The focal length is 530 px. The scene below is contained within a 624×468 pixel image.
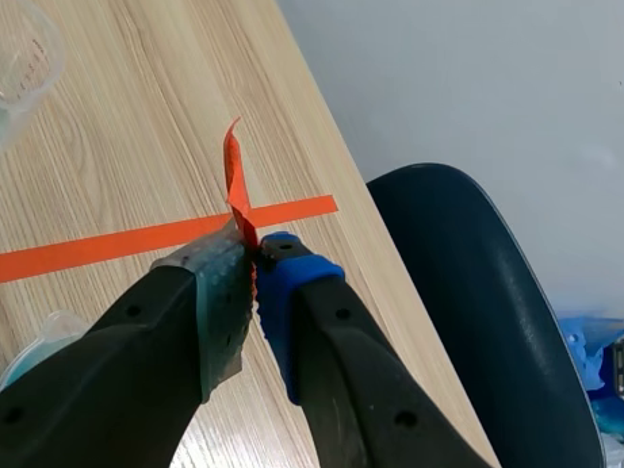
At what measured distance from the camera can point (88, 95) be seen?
43.8cm

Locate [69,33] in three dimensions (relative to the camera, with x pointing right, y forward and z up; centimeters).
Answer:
(-20.9, 45.2, 17.3)

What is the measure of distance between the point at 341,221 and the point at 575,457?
35.6 centimetres

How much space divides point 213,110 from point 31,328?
0.269 m

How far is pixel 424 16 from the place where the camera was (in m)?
0.964

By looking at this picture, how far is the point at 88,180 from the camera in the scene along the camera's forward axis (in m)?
0.406

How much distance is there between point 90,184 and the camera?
1.330 ft

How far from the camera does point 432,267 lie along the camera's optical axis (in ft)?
2.026

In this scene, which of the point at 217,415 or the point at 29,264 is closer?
the point at 29,264

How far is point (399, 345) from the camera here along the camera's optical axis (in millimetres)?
540

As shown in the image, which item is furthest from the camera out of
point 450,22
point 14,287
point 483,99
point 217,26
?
point 483,99

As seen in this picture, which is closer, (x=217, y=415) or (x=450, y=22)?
(x=217, y=415)

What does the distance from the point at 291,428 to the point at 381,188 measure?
319 millimetres

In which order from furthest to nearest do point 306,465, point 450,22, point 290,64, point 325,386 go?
point 450,22, point 290,64, point 306,465, point 325,386

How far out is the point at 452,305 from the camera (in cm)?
61.0

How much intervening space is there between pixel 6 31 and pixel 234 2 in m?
0.270

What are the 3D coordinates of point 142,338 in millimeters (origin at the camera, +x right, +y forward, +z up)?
(-26, 80, -16)

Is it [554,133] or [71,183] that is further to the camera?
[554,133]

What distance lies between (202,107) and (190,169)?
76mm

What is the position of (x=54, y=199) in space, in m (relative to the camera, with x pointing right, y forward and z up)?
(-0.188, 0.384, 0.025)

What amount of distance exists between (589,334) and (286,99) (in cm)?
159.4

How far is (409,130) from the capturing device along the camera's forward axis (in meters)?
1.189

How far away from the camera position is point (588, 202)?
1318 mm
